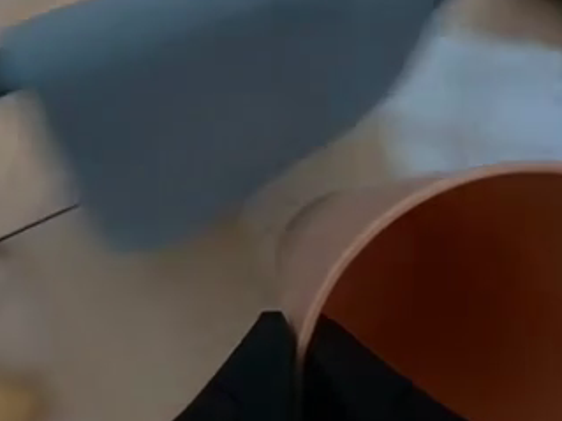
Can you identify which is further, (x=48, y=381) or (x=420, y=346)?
(x=48, y=381)

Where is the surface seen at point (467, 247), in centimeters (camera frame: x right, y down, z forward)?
(4.9, 1.0, 15.2)

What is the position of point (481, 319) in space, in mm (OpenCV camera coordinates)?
(53, 29, 154)

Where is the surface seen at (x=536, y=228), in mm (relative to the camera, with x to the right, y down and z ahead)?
(55, 4, 127)

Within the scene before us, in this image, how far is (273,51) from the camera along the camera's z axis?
15.4cm

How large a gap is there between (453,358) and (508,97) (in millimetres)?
244

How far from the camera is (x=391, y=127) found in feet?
1.06

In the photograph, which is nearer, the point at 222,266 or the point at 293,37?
the point at 293,37

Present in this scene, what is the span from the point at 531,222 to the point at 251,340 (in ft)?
0.24

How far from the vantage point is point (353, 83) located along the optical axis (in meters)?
0.18

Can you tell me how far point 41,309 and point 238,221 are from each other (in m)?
0.10

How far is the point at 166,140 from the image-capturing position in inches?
6.13

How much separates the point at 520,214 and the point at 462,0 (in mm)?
306

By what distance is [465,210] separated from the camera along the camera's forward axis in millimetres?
143

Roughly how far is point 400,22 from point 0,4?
0.25 metres

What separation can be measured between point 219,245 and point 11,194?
0.380 feet

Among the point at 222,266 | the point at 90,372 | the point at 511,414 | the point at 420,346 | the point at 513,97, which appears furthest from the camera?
the point at 513,97

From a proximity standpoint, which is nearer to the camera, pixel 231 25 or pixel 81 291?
pixel 231 25

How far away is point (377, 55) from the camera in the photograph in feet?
0.58

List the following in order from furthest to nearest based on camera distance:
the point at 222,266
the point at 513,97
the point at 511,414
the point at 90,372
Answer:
the point at 513,97 > the point at 222,266 > the point at 90,372 > the point at 511,414

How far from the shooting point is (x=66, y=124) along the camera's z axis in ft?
0.45

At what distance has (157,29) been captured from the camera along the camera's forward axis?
0.14 m

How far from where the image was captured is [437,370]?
0.522 feet
